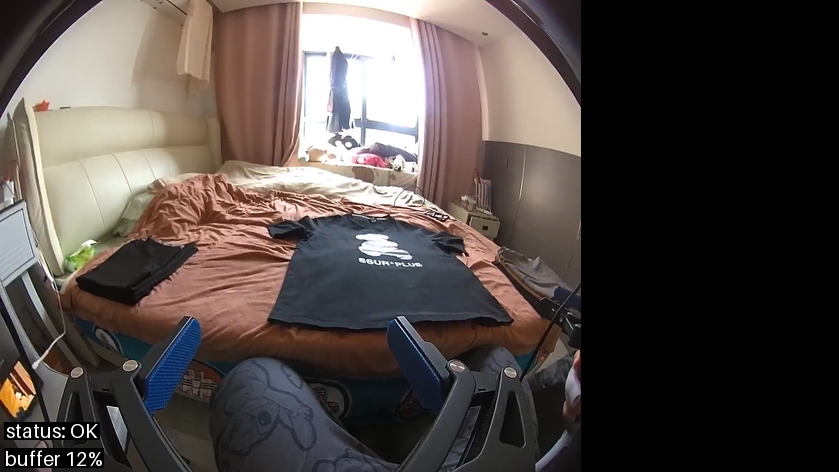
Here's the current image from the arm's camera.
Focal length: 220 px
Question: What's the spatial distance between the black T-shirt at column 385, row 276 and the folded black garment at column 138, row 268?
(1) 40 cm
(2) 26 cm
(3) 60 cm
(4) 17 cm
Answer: 3

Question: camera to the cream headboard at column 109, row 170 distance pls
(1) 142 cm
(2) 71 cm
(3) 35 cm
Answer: 2

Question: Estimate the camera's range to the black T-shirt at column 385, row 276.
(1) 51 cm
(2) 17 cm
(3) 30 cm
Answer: 1

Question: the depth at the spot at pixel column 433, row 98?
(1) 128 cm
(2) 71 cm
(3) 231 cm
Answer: 1

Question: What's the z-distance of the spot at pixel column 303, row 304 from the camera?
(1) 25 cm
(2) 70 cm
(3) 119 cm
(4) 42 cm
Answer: 4

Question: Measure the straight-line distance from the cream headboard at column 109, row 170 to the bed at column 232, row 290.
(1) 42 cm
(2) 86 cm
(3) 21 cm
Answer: 2

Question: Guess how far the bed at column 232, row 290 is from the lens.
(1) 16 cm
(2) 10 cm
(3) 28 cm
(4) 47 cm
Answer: 4

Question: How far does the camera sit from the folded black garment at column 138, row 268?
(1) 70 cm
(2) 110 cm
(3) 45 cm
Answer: 3

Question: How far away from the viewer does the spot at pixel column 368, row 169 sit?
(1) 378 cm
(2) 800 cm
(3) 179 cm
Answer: 3

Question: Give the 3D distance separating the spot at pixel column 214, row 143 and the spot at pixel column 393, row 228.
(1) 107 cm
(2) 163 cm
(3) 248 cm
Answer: 2

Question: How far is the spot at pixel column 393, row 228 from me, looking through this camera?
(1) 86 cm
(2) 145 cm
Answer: 1

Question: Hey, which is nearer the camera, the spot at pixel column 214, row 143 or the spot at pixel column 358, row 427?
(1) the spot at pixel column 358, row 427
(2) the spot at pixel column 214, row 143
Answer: 1

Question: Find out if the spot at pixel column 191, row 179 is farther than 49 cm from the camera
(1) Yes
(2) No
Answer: 1

